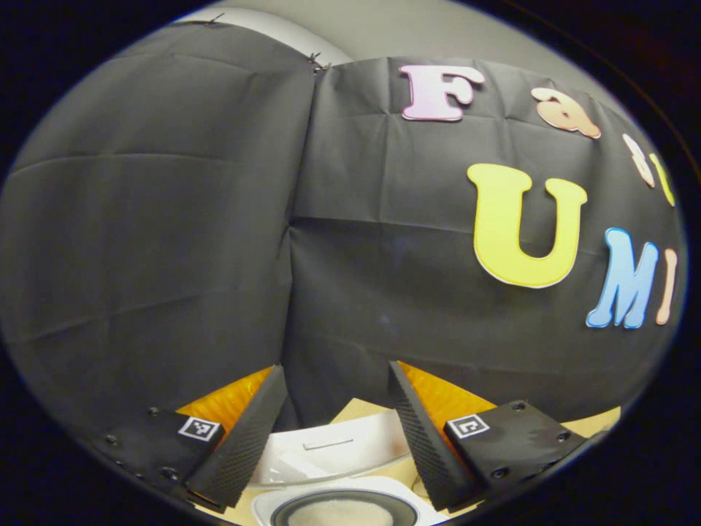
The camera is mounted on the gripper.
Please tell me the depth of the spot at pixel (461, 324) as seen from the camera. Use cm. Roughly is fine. Its depth is about 55 cm.
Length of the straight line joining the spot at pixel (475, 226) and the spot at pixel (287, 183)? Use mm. Looks like 555 mm.
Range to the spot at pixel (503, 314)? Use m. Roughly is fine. It's 0.50 m away.
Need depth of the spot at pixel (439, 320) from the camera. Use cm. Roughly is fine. Roughly 58 cm from the viewpoint.
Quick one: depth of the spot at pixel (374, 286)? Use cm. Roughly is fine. 64 cm from the camera.
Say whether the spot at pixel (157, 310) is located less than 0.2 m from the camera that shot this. No.
